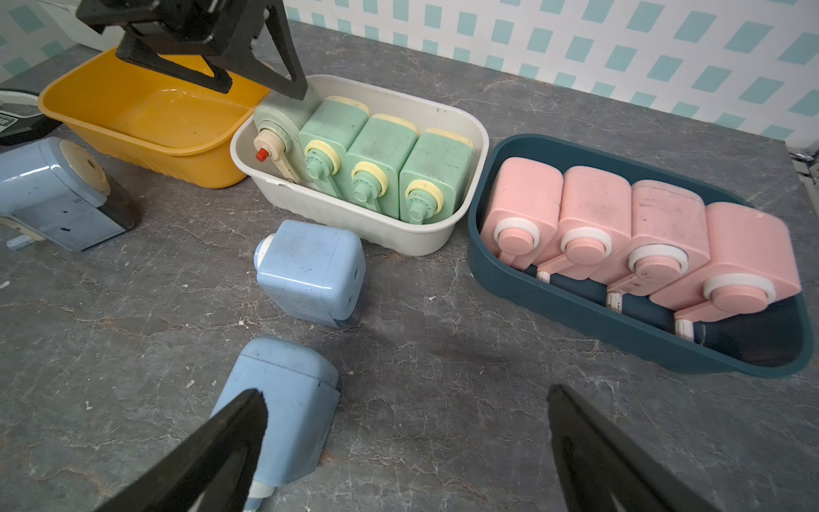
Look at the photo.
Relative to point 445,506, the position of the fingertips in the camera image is higher.
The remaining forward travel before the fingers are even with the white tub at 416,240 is 0.17 m.
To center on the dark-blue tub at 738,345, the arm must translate right.
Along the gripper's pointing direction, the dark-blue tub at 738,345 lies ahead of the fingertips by 0.12 m.
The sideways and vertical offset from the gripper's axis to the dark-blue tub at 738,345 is 0.28 m right and 0.09 m down.
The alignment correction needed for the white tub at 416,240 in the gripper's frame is 0.01 m right and 0.02 m down.
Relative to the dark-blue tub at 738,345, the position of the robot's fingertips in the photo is lower.
